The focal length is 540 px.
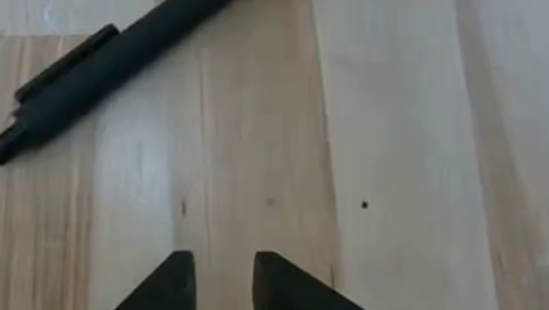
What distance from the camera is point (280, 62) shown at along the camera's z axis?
0.146 m

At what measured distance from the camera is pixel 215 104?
0.138 m

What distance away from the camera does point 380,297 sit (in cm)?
14.4

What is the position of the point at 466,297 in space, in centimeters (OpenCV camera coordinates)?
(5.0, 3.8, 15.3)

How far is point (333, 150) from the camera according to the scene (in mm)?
147

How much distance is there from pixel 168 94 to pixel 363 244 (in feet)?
0.208

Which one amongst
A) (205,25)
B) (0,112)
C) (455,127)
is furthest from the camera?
(455,127)

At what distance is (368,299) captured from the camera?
14.3cm

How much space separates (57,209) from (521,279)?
4.96 inches

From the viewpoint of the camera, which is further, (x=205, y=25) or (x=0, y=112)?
(x=205, y=25)

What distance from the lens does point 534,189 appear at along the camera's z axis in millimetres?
166

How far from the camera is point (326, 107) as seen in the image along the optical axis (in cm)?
14.8

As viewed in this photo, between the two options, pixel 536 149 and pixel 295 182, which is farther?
pixel 536 149

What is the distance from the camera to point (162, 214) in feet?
0.420

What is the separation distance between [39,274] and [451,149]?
0.374ft

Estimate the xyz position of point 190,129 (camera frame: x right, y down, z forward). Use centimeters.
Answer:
(-2.1, -0.6, 13.4)

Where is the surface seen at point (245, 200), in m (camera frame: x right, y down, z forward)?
(-0.008, 0.012, 0.136)

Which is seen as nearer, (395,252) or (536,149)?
(395,252)

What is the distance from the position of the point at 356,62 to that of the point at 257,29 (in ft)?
0.095

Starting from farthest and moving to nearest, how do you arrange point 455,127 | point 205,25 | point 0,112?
point 455,127 → point 205,25 → point 0,112

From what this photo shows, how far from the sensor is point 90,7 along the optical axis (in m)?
0.130

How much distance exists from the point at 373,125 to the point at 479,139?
3.3cm
